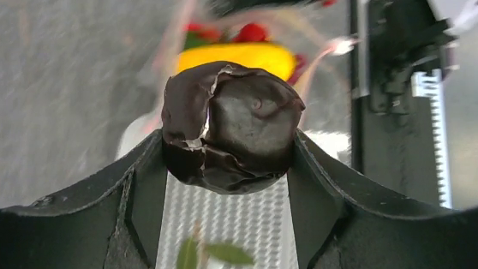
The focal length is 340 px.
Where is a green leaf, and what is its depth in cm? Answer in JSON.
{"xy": [228, 253], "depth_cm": 46.2}
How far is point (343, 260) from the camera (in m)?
0.073
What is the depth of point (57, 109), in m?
0.522
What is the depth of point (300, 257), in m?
0.118
